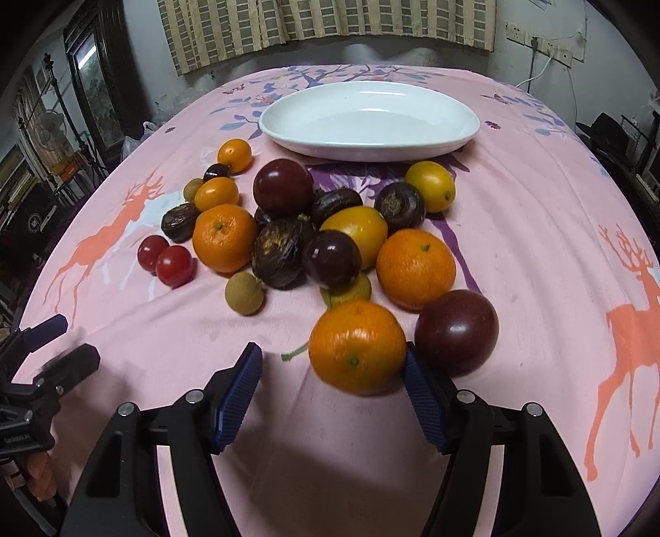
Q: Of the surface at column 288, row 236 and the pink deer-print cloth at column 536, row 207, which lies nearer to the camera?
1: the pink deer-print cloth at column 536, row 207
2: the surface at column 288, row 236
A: 2: the surface at column 288, row 236
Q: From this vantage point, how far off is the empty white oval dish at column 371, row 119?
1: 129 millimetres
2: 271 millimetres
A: 2: 271 millimetres
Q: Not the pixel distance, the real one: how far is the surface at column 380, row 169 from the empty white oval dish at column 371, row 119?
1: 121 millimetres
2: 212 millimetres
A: 1: 121 millimetres
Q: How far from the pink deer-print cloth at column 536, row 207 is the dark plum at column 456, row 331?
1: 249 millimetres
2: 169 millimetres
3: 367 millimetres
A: 2: 169 millimetres
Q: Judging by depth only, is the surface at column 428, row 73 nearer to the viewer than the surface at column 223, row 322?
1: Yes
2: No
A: 2: No
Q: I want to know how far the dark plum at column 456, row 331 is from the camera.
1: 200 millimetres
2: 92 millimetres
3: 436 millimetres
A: 2: 92 millimetres
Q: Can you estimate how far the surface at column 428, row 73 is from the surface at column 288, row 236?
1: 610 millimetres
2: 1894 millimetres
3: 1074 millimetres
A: 1: 610 millimetres
